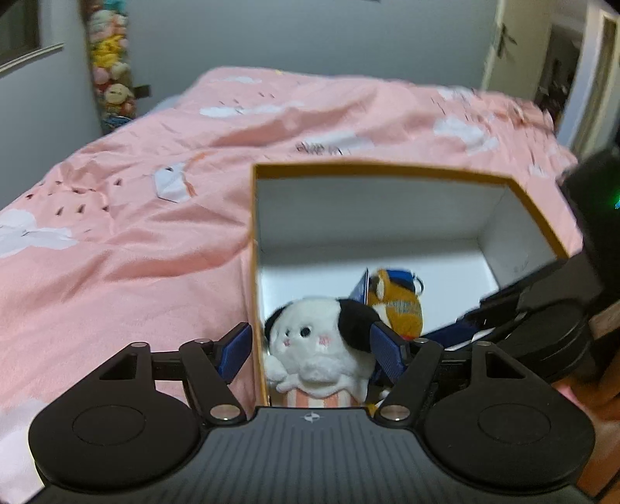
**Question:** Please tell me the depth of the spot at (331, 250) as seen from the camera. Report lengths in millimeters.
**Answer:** 313 millimeters.

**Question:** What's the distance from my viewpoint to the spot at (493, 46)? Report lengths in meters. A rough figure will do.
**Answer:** 1.20 meters.

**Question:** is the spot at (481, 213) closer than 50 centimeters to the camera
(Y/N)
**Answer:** Y.

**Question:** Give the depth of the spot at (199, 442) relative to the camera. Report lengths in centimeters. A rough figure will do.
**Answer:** 5 centimeters.

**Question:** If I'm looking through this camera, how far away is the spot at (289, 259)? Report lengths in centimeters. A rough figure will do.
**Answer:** 30 centimeters.

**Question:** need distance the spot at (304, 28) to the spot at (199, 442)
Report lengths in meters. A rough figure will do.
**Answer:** 1.84 meters.

